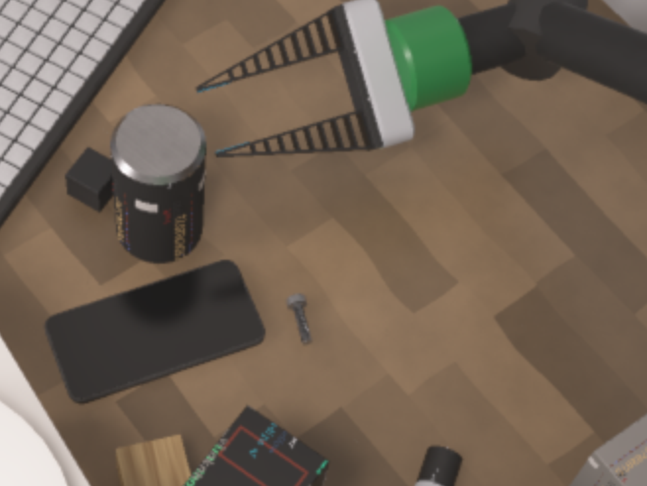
what depth is the cube located at 91,180 at
Measure in centimetres. 111.5
Please compute the straight-line distance between the cube located at 91,180 and the point at 83,331. Measure in centimetres. 11.7
Who's farther from the camera here, the point at 366,126 or the point at 317,485? point at 366,126
